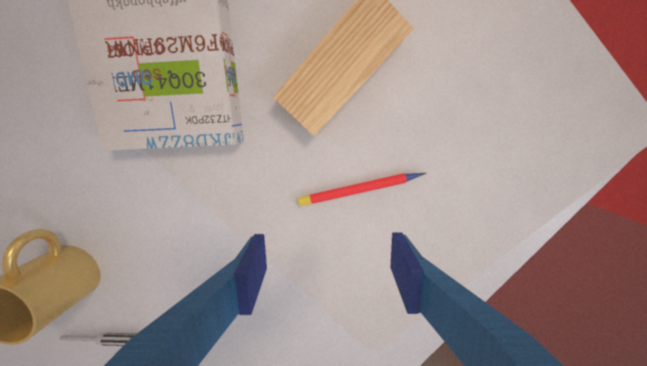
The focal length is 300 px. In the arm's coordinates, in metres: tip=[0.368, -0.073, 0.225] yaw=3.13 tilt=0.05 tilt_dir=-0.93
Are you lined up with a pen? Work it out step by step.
Pen: pixel (357, 188)
Spot straight below the gripper: (332, 176)
Offset right in the picture: about 0.025 m
Offset up in the picture: about -0.011 m
Picture right, in the arm's axes = (cos(yaw), sin(yaw)) = (cos(3.13), sin(3.13)) = (-1.000, 0.012)
Picture up, in the arm's axes = (-sin(yaw), cos(yaw)) = (-0.012, -1.000)
Move = offset right * picture right + offset up * picture up = 0.025 * (-1.000, 0.012) + (-0.011) * (-0.012, -1.000) = (-0.025, 0.011) m
Target = tip + move = (0.368, -0.073) + (-0.025, 0.011) = (0.343, -0.062) m
Length of the move = sqrt((-0.025)^2 + 0.011^2) = 0.027 m
Lined up (within 0.02 m)? 0.027 >= 0.02, so no
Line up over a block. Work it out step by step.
Block: pixel (342, 62)
Spot straight below the gripper: (332, 176)
Offset right in the picture: about 0.011 m
Offset up in the picture: about 0.106 m
Picture right, in the arm's axes = (cos(yaw), sin(yaw)) = (cos(3.13), sin(3.13)) = (-1.000, 0.012)
Picture up, in the arm's axes = (-sin(yaw), cos(yaw)) = (-0.012, -1.000)
Move = offset right * picture right + offset up * picture up = 0.011 * (-1.000, 0.012) + 0.106 * (-0.012, -1.000) = (-0.012, -0.106) m
Target = tip + move = (0.368, -0.073) + (-0.012, -0.106) = (0.356, -0.179) m
Length of the move = sqrt((-0.012)^2 + (-0.106)^2) = 0.107 m
Lined up already (within 0.02 m)? 0.107 >= 0.02, so no
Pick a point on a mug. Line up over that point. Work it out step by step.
Mug: pixel (42, 285)
Spot straight below the gripper: (332, 176)
Offset right in the picture: about -0.283 m
Offset up in the picture: about -0.093 m
Picture right, in the arm's axes = (cos(yaw), sin(yaw)) = (cos(3.13), sin(3.13)) = (-1.000, 0.012)
Picture up, in the arm's axes = (-sin(yaw), cos(yaw)) = (-0.012, -1.000)
Move = offset right * picture right + offset up * picture up = -0.283 * (-1.000, 0.012) + (-0.093) * (-0.012, -1.000) = (0.284, 0.090) m
Target = tip + move = (0.368, -0.073) + (0.284, 0.090) = (0.652, 0.017) m
Length of the move = sqrt(0.284^2 + 0.090^2) = 0.298 m
Lined up already (within 0.02 m)? 0.298 >= 0.02, so no
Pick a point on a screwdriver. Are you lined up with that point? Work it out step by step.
Screwdriver: pixel (102, 338)
Spot straight below the gripper: (332, 176)
Offset right in the picture: about -0.282 m
Offset up in the picture: about -0.198 m
Picture right, in the arm's axes = (cos(yaw), sin(yaw)) = (cos(3.13), sin(3.13)) = (-1.000, 0.012)
Picture up, in the arm's axes = (-sin(yaw), cos(yaw)) = (-0.012, -1.000)
Move = offset right * picture right + offset up * picture up = -0.282 * (-1.000, 0.012) + (-0.198) * (-0.012, -1.000) = (0.284, 0.195) m
Target = tip + move = (0.368, -0.073) + (0.284, 0.195) = (0.652, 0.122) m
Length of the move = sqrt(0.284^2 + 0.195^2) = 0.345 m
Lined up (within 0.02 m)? 0.345 >= 0.02, so no
